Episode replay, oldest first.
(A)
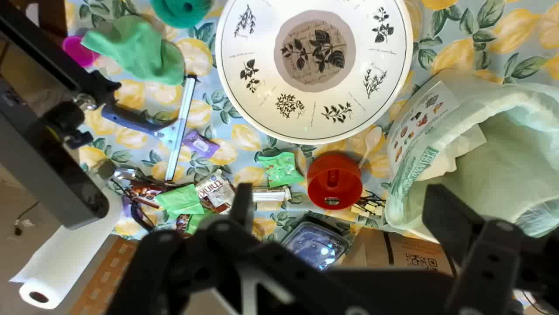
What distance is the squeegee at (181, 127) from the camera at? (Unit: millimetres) 730 millimeters.
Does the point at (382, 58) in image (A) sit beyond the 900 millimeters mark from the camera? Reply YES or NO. NO.
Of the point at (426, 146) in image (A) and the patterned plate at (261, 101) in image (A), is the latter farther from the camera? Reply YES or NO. YES.
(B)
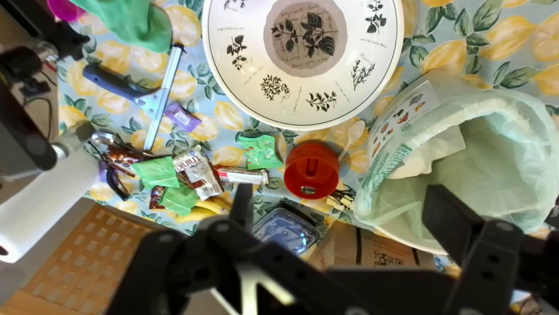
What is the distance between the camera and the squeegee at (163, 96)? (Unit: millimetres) 712 millimeters.
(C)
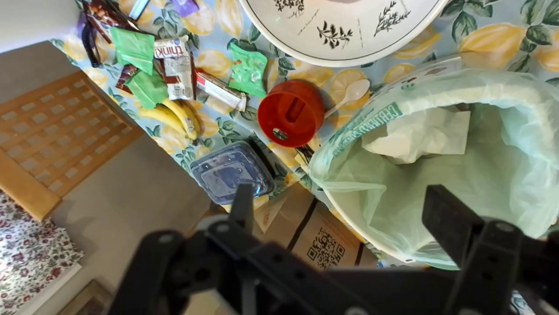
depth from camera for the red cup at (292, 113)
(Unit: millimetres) 670 millimeters.
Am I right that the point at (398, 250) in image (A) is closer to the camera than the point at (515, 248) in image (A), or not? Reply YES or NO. NO.
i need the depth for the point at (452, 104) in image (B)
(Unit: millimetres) 433 millimeters.
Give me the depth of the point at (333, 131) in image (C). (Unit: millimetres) 655 millimeters.
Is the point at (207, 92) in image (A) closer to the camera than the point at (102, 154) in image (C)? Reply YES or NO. YES.
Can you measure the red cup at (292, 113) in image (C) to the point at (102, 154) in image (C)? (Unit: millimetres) 979 millimeters.
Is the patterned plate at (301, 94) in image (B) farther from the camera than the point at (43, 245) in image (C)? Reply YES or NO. NO.
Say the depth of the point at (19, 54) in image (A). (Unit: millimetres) 330 millimeters.
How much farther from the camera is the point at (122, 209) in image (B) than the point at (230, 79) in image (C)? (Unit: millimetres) 271 millimeters.
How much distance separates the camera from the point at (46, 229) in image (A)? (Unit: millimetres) 1822 millimeters.
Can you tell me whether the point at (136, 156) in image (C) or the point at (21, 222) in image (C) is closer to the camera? The point at (21, 222) in image (C).
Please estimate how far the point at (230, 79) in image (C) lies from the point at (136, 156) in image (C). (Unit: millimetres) 1293 millimeters.
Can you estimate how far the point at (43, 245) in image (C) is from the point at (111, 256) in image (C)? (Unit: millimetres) 284 millimeters.
